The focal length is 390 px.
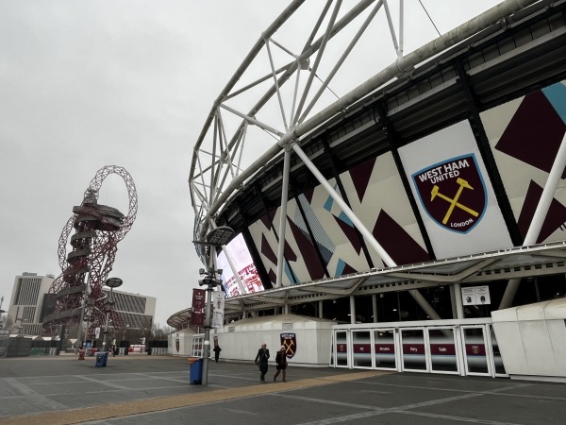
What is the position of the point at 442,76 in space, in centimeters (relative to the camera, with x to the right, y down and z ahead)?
(785, -664, 1898)

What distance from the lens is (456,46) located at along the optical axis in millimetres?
17938

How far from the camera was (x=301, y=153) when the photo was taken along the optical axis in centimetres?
2489

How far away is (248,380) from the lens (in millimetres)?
17656

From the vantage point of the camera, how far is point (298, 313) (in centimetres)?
3222

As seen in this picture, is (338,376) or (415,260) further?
(415,260)

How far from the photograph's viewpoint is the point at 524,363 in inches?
623

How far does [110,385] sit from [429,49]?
65.1 feet

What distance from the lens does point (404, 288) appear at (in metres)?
22.5

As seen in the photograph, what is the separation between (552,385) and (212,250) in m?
15.2

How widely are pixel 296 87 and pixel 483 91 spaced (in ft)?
37.3

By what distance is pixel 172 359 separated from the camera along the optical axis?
3800 centimetres

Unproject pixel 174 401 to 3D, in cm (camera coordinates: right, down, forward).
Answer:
(-324, 562, 1149)

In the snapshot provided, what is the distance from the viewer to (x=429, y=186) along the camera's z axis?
20.7 metres

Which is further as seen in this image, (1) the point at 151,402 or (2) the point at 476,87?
(2) the point at 476,87

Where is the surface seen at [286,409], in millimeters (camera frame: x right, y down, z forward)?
(86, 5148, 10125)

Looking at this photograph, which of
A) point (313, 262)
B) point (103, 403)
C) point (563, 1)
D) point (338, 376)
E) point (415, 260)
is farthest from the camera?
point (313, 262)

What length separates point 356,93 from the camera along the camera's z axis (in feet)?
67.7

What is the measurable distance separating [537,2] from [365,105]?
8762 millimetres

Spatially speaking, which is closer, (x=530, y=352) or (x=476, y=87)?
(x=530, y=352)

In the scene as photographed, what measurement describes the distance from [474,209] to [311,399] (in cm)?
1286

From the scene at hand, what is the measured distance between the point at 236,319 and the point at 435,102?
33549 mm

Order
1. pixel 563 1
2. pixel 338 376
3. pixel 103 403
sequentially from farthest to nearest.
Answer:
pixel 338 376
pixel 563 1
pixel 103 403
